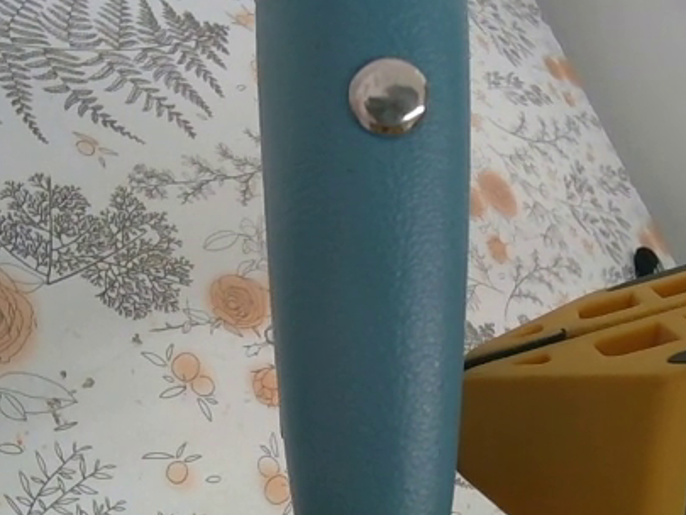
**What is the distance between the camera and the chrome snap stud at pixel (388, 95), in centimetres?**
5.6

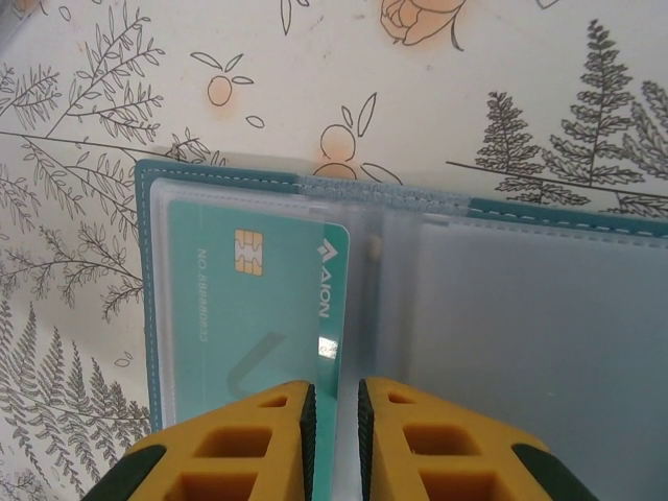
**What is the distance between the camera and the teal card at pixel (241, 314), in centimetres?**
10.9

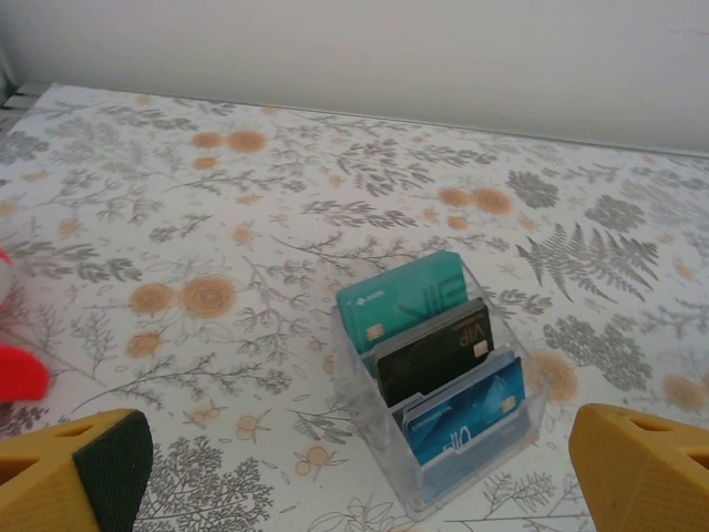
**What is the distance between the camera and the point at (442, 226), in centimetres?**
41.4

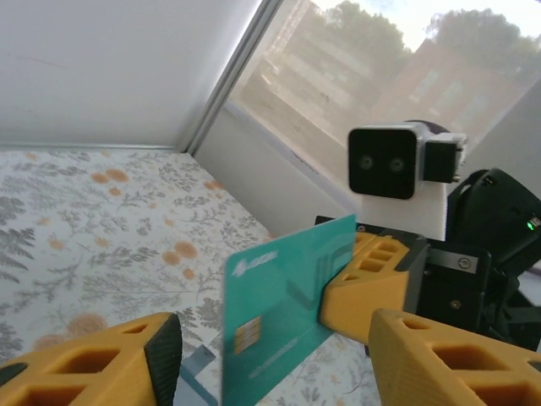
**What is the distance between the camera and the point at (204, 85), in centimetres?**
84.2

